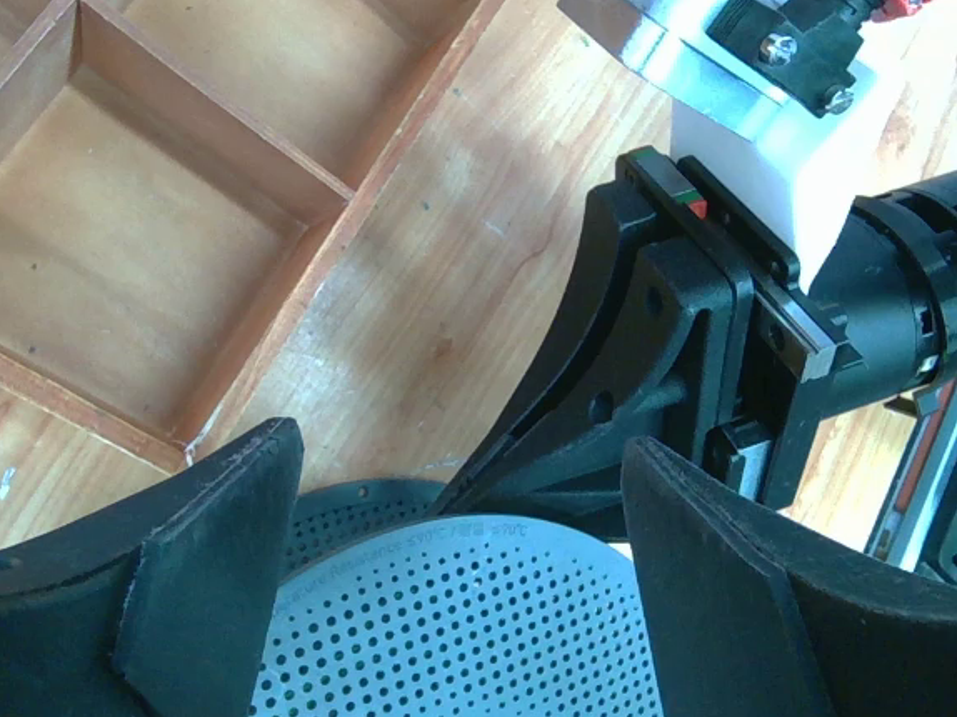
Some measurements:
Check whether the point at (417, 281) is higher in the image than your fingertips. yes
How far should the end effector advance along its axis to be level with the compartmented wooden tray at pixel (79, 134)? 10.0 cm
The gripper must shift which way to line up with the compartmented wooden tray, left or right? left
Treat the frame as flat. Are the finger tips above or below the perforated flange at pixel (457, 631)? above
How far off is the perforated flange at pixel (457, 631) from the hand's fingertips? 7.3 cm
